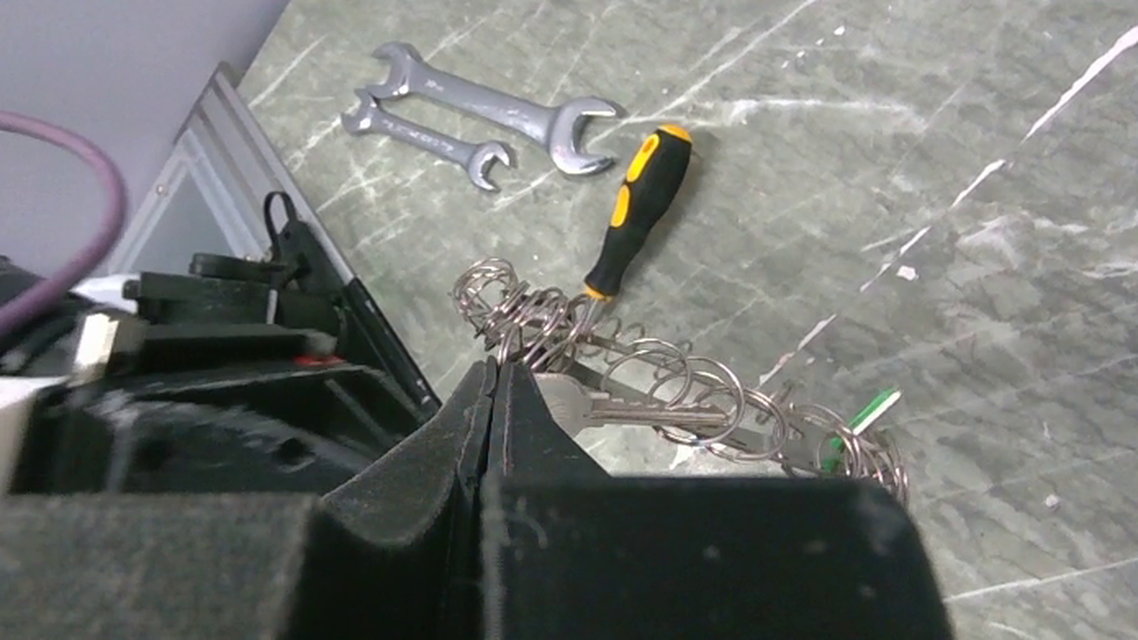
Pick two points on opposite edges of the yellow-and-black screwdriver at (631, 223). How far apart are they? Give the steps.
Actual size ≈ 10.1 cm
Opposite edges: (595, 295), (679, 128)
Size in the image = √((679 − 595)² + (295 − 128)²) = 187 px
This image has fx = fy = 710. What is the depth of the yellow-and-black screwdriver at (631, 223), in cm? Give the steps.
Depth = focal length × actual size / size in the image = 710 × 10.1 / 187 = 38.3 cm
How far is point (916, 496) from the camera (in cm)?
32.1
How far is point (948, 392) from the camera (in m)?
0.32
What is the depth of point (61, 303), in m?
0.20
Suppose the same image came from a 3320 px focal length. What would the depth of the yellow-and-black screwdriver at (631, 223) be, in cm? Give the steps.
Depth = focal length × actual size / size in the image = 3320 × 10.1 / 187 = 179.3 cm
